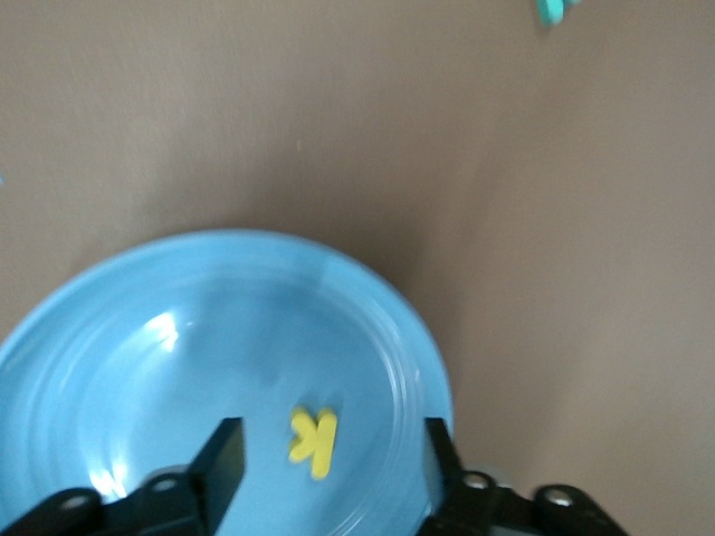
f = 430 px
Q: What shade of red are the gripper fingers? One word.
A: Black
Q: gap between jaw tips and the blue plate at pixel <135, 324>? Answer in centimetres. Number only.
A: 9.5
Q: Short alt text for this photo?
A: Small letter-like piece on a plate
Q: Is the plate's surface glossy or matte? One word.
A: Glossy
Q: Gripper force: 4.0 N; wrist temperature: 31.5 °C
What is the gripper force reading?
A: 4.0 N
